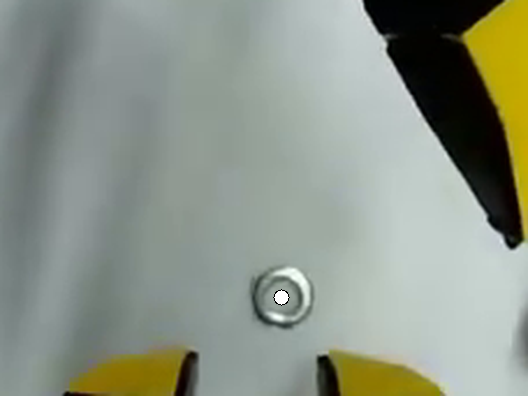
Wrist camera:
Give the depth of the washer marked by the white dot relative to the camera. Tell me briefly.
Around 14.5 cm.
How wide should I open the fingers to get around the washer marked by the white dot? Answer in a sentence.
I'd say 1.9 cm.
